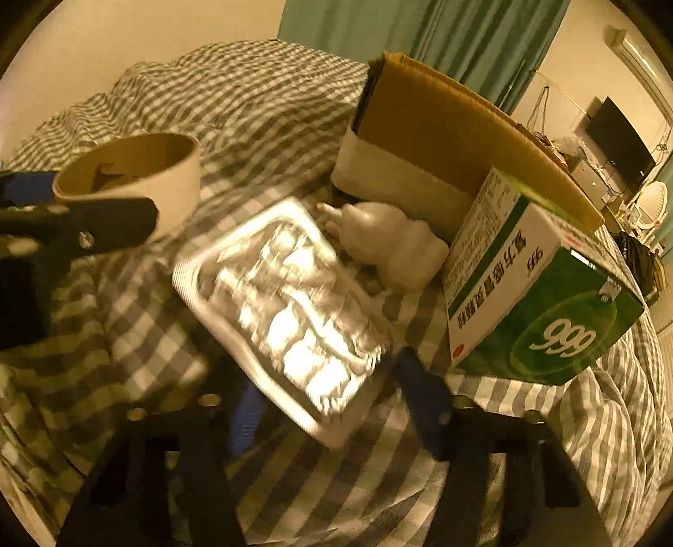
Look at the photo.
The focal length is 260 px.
Input: Going by depth from the camera, is the surface at <473, 410> the nearer one relative to the surface at <164, 110>?
Output: yes
Input: Going by depth from the camera, is the surface at <308, 410> the nearer one relative to the surface at <362, 186>?
Output: yes
Input: What's the range from the camera to the surface at <492, 388>? Report lengths in inches. A rough figure will do.
Output: 4
Input: Can you estimate how far the surface at <164, 110> is from the surface at <473, 410>? Report lengths in inches. A rough figure will do.
Output: 16
